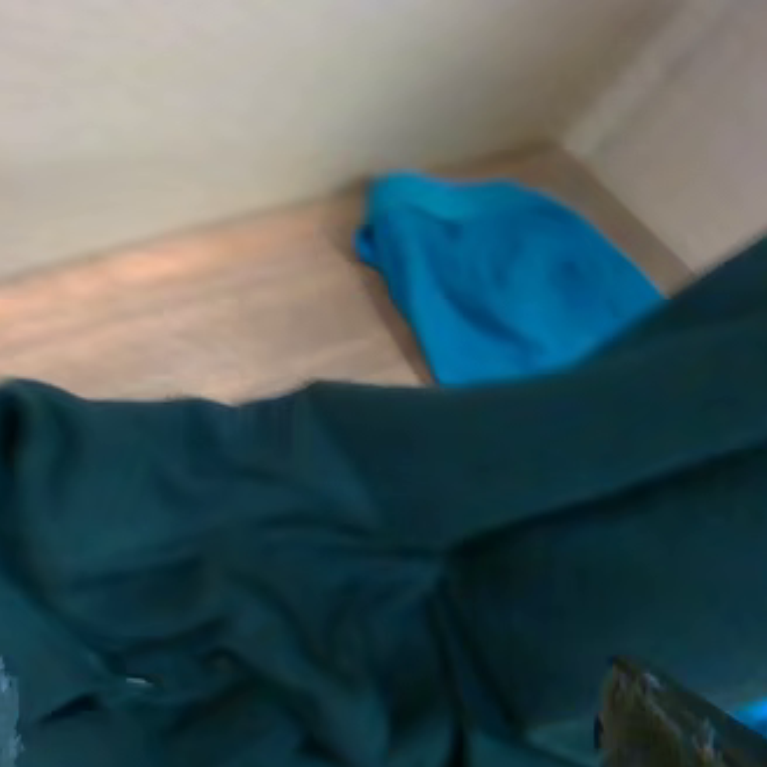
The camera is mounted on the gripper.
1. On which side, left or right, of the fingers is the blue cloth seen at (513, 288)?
Should be right.
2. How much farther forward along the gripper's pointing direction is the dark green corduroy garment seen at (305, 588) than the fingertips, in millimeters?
About 182 mm.
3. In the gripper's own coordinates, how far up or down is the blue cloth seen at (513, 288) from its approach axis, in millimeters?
Move the gripper 69 mm down.
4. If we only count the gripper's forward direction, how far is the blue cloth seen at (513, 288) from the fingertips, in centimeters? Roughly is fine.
42 cm forward.
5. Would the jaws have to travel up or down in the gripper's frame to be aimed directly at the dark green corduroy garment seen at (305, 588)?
It's down.
